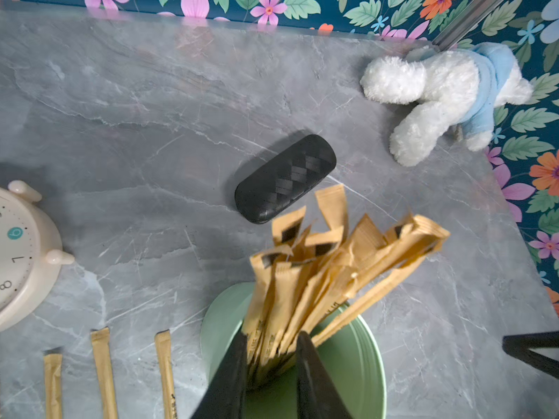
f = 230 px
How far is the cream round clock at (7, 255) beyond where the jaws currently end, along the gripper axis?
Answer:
0.098m
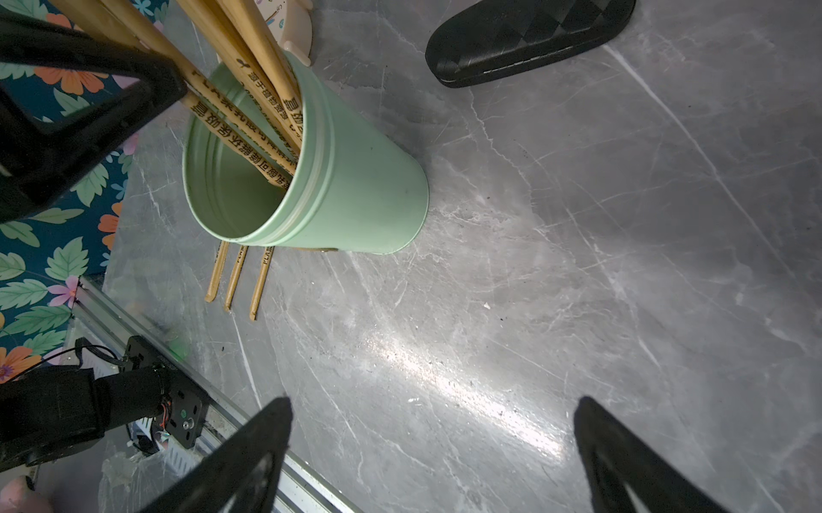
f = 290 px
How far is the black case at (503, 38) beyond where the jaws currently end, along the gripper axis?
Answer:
0.213m
